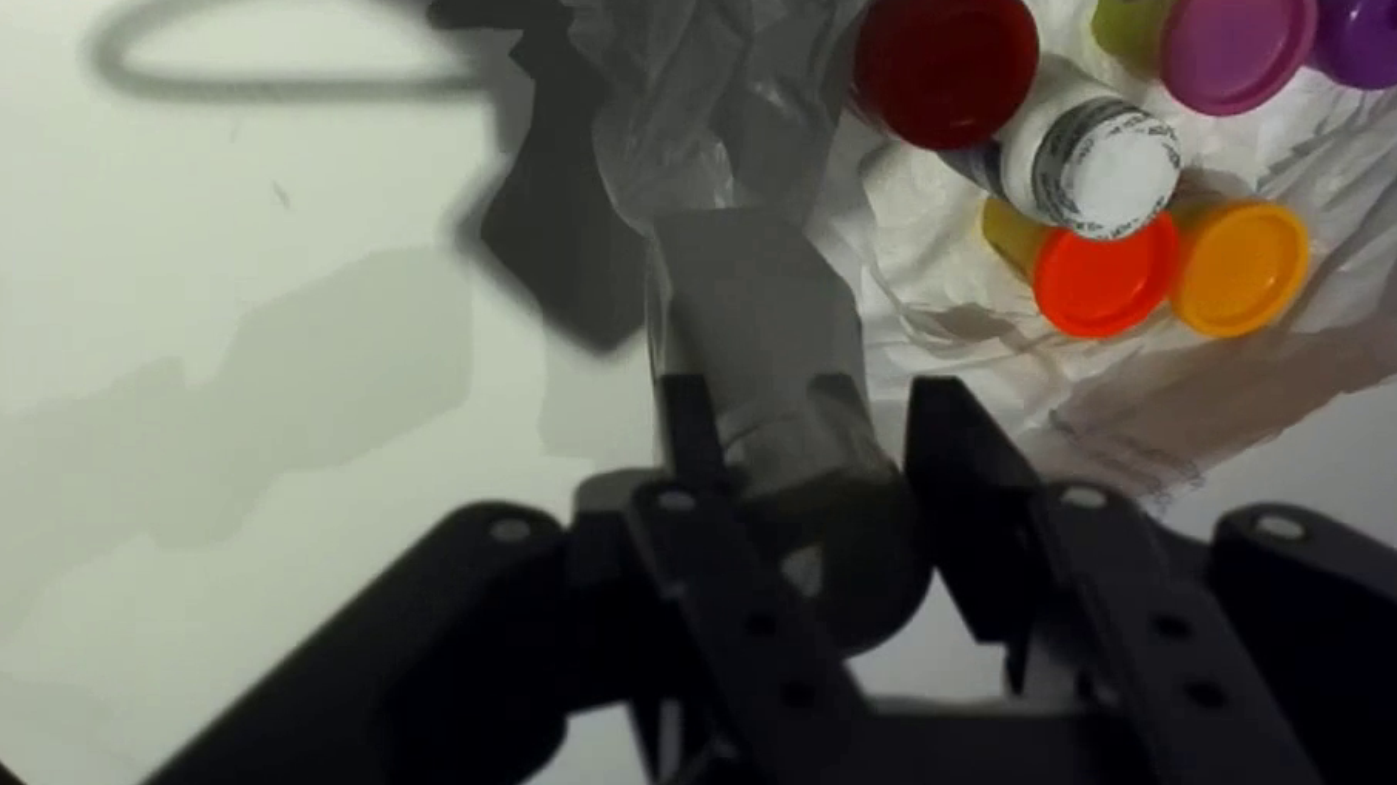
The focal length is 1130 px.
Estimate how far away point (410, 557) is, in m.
0.12
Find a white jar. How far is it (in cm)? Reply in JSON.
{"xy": [1106, 170], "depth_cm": 33.2}
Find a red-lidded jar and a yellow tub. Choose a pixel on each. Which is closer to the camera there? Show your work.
Red-lidded jar: pixel (947, 59), depth ≈ 28.0 cm
Yellow tub: pixel (1238, 269), depth ≈ 40.0 cm
Depths: 28.0 < 40.0
Closer: red-lidded jar
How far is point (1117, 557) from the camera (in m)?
0.11
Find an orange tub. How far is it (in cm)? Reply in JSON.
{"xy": [1106, 278], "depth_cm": 38.5}
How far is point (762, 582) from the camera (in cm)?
10.3
